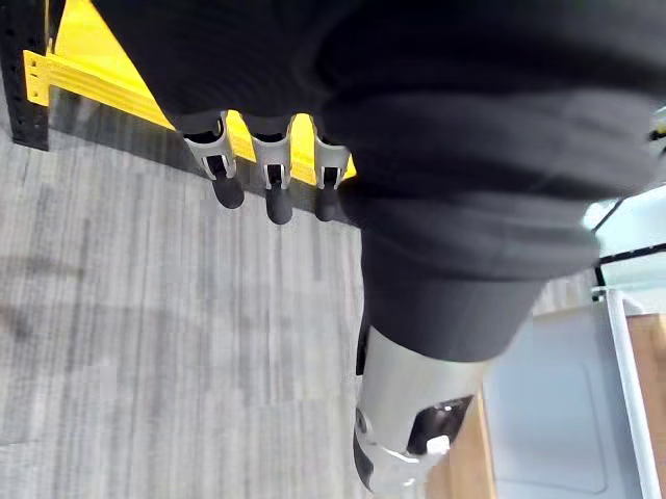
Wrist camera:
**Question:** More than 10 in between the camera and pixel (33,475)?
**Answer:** yep

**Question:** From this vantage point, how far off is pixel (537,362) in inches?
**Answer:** 31.1 in

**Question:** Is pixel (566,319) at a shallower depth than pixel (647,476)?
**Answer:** nope

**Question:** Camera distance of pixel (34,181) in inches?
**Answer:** 19.4 in

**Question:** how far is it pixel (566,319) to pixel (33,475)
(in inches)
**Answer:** 40.1 in

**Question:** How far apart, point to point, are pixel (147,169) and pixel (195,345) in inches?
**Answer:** 13.7 in

